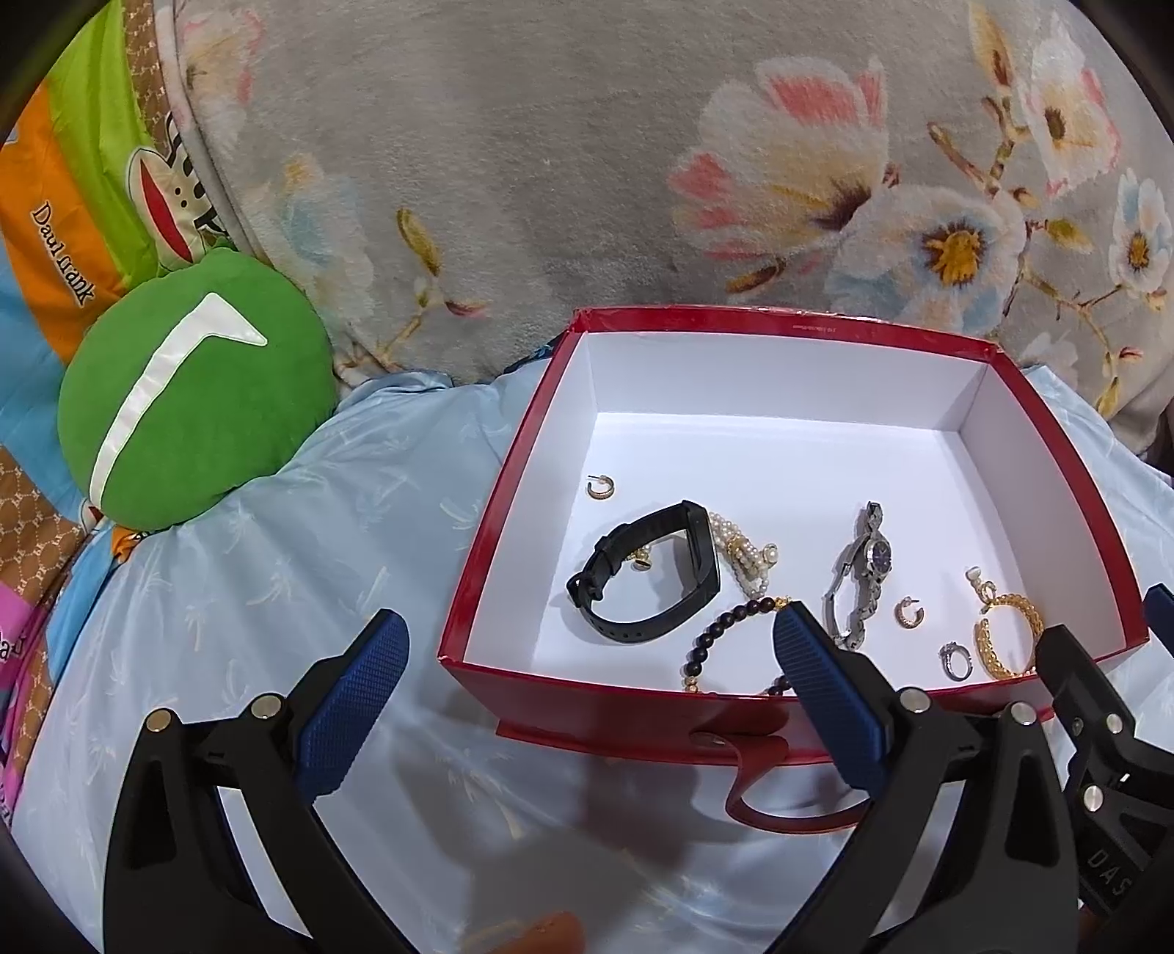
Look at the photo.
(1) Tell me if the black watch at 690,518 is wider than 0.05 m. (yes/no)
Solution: yes
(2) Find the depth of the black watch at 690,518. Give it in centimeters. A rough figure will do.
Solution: 22 cm
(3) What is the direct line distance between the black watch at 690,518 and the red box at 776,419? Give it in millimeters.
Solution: 148 mm
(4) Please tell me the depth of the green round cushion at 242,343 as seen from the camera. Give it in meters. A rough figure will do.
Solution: 0.35 m
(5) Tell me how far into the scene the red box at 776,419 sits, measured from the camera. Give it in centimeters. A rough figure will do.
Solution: 32 cm
